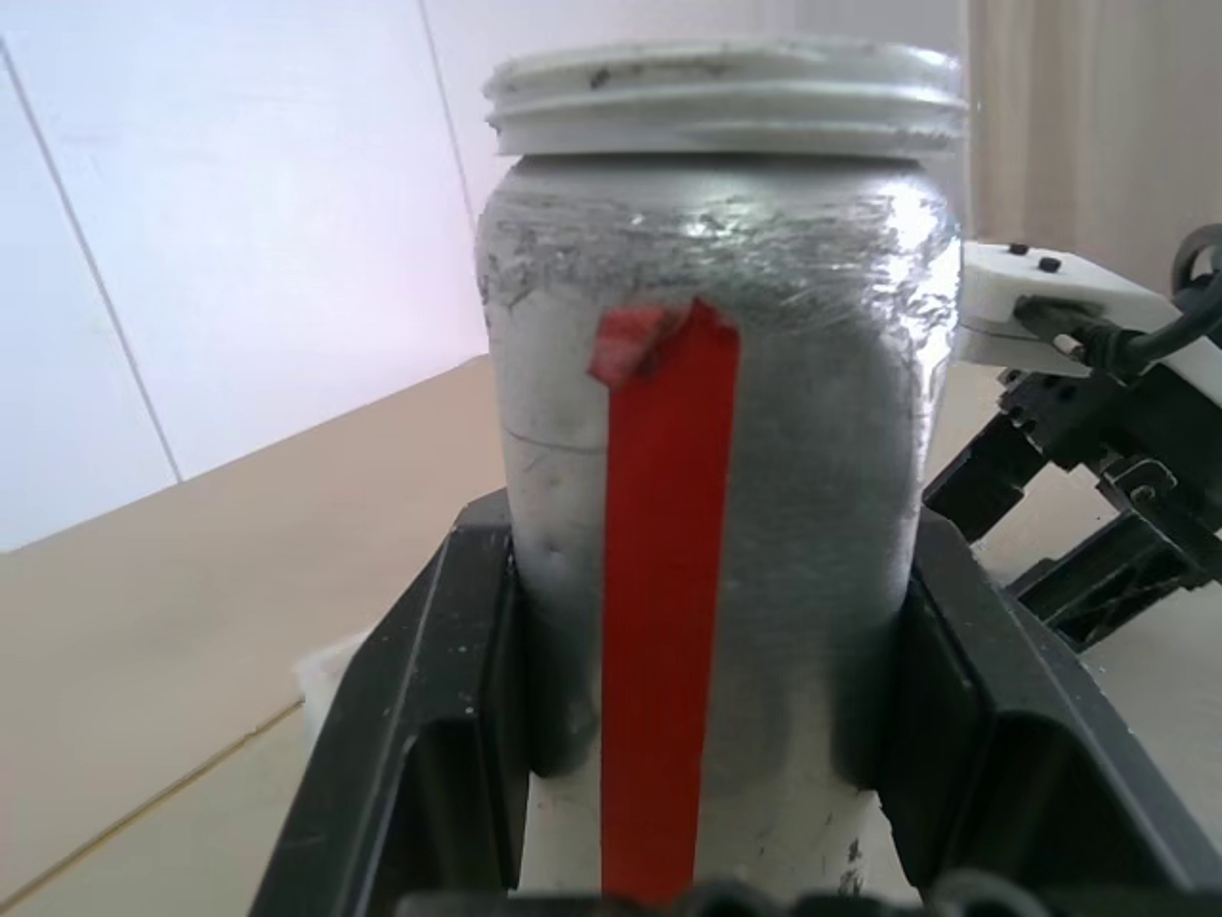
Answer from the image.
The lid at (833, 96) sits 0.056 m from the camera.
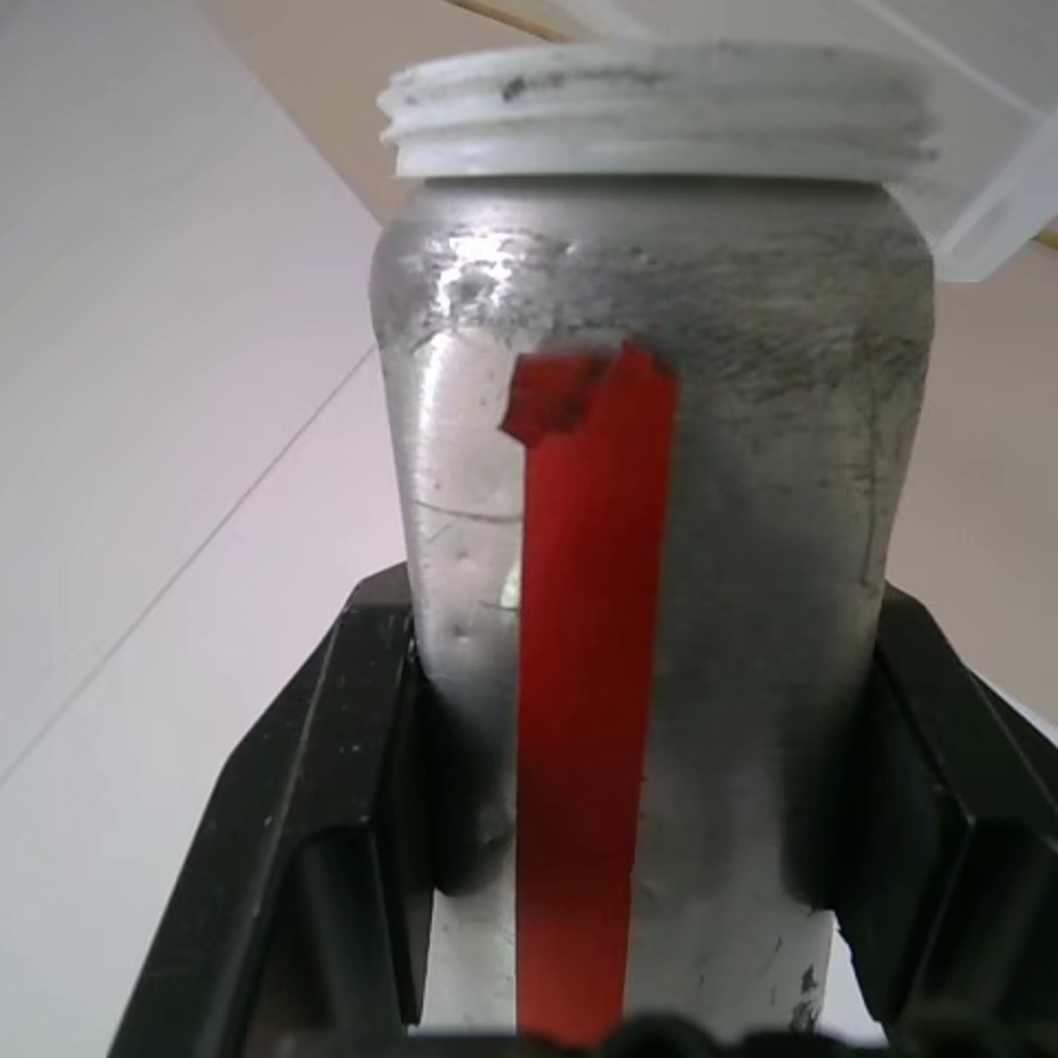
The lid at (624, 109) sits 0.057 m from the camera.
